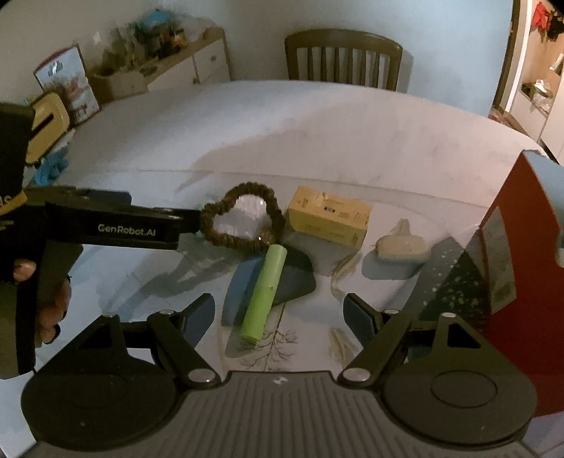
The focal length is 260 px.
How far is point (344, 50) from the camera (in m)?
0.820
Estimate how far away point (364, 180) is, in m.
0.284
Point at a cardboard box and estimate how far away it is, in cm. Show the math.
Location: (333, 218)
Opposite edges: (289, 204), (367, 227)
Span in pixels = √((367 − 289)² + (227 − 204)²) = 81 px
Actual span ≈ 6.9 cm
Distance = focal length × actual span ÷ span in pixels = 260 × 6.9 ÷ 81 = 22.1 cm
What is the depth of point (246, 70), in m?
1.045
